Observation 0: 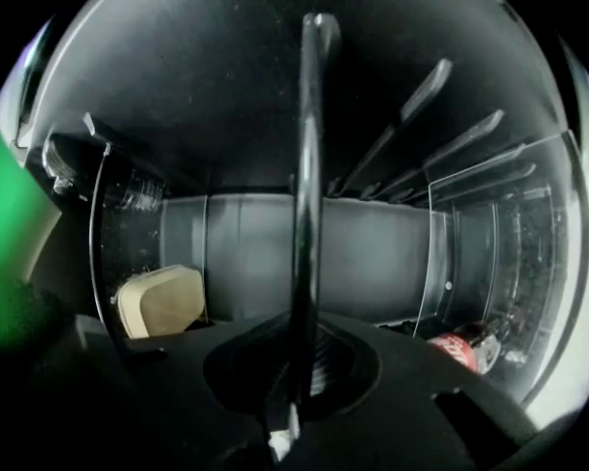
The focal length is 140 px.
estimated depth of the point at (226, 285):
30.0 centimeters
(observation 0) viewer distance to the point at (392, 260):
30.5 centimeters
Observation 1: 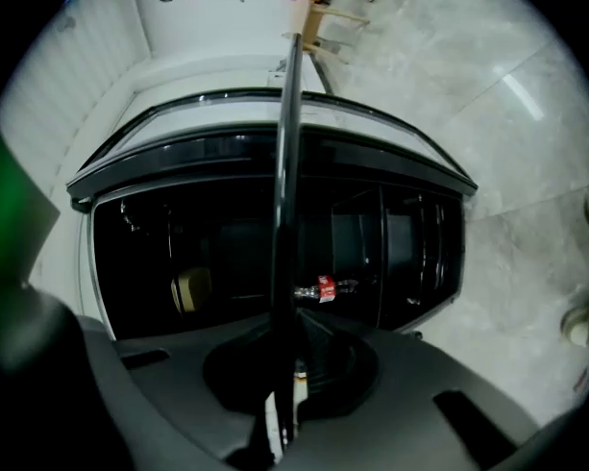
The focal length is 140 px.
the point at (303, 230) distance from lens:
52.5 centimeters
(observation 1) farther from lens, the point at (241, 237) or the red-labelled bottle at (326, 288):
the point at (241, 237)
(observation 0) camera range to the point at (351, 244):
30.1 centimeters
